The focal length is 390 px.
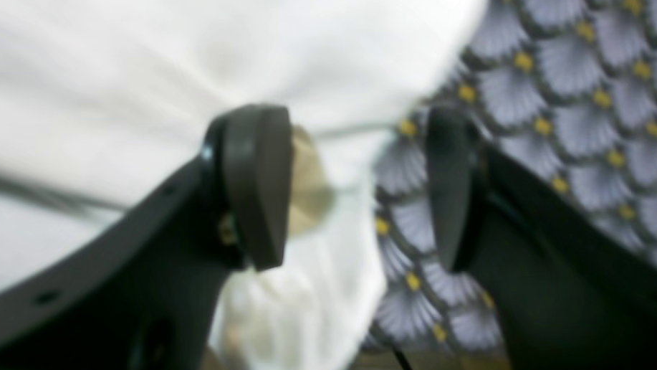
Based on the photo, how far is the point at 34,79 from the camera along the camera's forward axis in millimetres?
115

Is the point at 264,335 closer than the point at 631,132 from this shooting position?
Yes

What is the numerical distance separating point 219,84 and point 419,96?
0.06 metres

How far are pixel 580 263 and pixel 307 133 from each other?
0.284 feet

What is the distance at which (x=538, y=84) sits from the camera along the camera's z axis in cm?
14.5

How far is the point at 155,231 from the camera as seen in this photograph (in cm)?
7.1

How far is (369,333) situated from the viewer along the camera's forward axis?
6.34 inches

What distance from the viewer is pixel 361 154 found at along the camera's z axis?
13.0 cm

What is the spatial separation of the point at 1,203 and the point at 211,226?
0.08 m

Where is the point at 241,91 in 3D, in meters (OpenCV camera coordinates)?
(-0.027, -0.029, 0.123)

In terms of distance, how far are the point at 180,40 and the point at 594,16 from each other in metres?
0.15

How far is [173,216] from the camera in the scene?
2.98 inches

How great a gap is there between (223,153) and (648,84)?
0.18 m

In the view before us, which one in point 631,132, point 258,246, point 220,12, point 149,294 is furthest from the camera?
point 631,132

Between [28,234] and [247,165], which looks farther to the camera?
[28,234]

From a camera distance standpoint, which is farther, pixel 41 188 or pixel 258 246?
pixel 41 188

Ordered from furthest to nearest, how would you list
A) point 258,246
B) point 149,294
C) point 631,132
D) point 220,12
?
point 631,132
point 220,12
point 258,246
point 149,294

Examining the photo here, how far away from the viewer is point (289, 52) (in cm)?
11.7

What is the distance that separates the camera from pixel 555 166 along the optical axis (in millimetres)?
158

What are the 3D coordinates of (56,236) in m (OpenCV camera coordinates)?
(-0.084, 0.016, 0.129)

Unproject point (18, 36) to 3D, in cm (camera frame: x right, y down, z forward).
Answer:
(-8.5, -4.1, 11.2)

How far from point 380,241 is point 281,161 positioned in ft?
0.22

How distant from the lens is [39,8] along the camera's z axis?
0.11 meters
